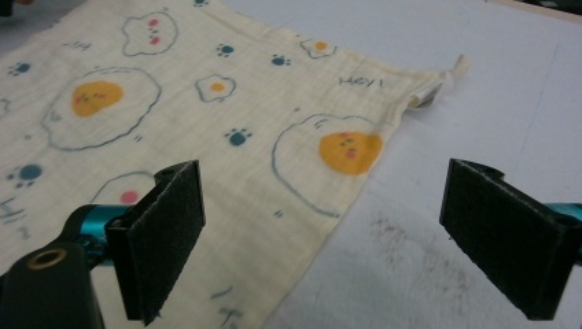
Need depth of the cloth at pixel x=206, y=103 from the camera. 0.204 meters.
Tell me how far into the scene point x=424, y=147 sits, measured from the camera. 0.177 meters.
From this vantage point, how far off is point x=137, y=129? 0.189 meters.
Of the two, point x=509, y=21 and point x=365, y=207, which is closest to the camera? Point x=365, y=207.
Looking at this photo, is point x=266, y=284 or point x=364, y=204 farther from where the picture was taken? Point x=364, y=204.
Is the gap between the camera and point x=261, y=40 smaller than 0.1 meters? No.
Tell me the distance between point x=261, y=40 and the cloth at pixel x=206, y=103. 0.088 meters.
